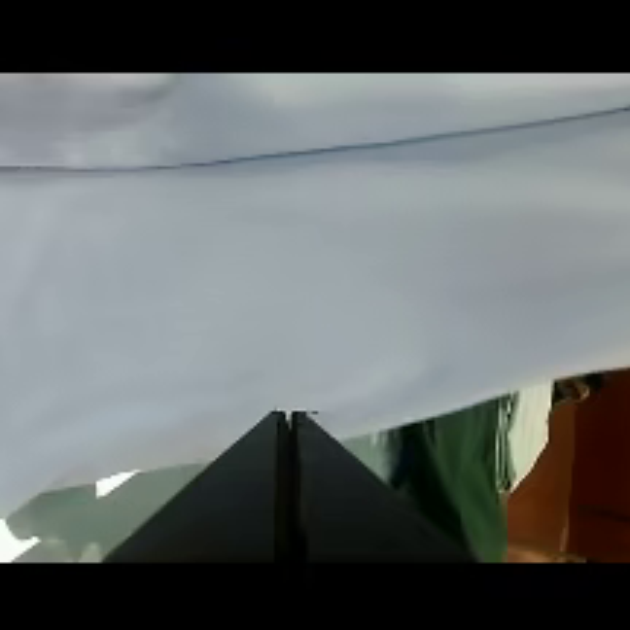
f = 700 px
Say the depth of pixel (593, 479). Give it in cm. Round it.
About 467 cm.

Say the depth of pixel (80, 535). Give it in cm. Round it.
About 29 cm.

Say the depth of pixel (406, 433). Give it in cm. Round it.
About 56 cm.

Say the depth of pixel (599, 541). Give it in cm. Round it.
About 460 cm.

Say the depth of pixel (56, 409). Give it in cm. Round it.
About 28 cm.

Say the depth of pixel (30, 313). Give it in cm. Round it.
About 27 cm.

